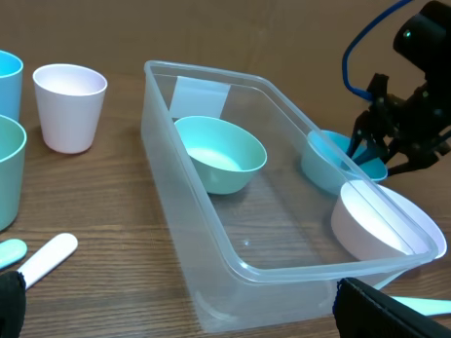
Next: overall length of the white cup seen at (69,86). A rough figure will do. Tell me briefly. close to 4 in
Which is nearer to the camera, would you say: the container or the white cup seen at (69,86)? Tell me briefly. Looks like the container.
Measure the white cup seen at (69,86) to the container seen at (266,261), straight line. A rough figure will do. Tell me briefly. Approximately 12 in.
